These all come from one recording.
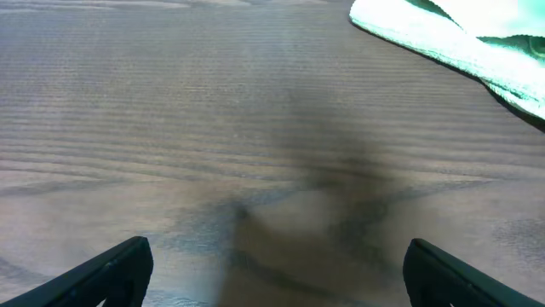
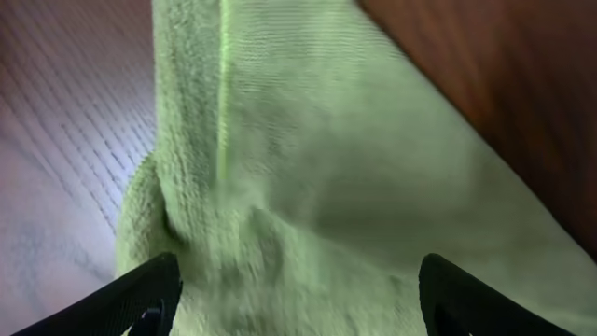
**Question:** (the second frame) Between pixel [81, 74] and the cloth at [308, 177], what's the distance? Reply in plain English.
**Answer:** Somewhere around 13.6 centimeters.

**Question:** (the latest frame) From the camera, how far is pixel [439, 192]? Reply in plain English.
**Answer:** Roughly 16.8 centimeters.

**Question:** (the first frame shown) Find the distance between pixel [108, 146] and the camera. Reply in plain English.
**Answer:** It's about 20.7 centimeters away.

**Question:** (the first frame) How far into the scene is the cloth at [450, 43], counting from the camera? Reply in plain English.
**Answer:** I'd say 22.6 centimeters.

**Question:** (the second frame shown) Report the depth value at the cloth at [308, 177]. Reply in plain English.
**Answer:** Approximately 16.9 centimeters.

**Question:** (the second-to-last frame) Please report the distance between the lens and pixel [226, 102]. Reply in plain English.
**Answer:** Estimated at 21.8 centimeters.

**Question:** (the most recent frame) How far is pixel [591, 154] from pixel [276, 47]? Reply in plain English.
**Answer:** I get 18.1 centimeters.

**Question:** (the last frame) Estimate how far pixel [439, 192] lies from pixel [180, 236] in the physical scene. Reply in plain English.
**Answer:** ~14.8 centimeters

